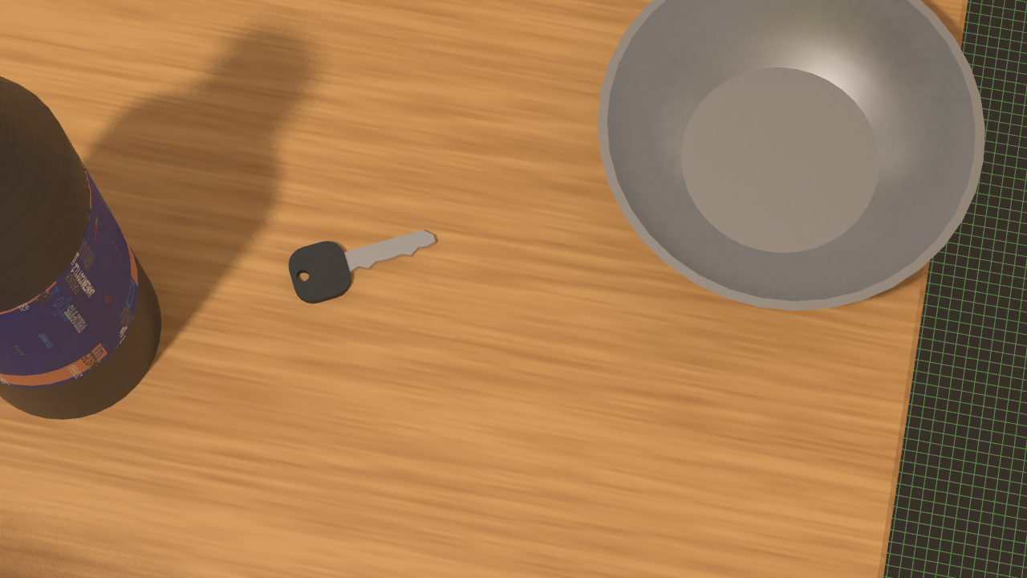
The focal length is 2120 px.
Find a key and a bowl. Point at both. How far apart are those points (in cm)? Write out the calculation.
Key: at (340, 264), depth ~ 67.8 cm
Bowl: at (791, 144), depth ~ 68.8 cm
Difference in the image plane ~ 15.1 cm
Depth difference = 68.8 - 67.8 = 1.0 cm
Total distance = sqrt(difference in the image plane**2 + depth difference**2) = sqrt(15.1**2 + 1.0**2) = 15.1 cm
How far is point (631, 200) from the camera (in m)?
0.66
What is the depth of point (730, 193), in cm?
68.3
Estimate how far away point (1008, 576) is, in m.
1.50
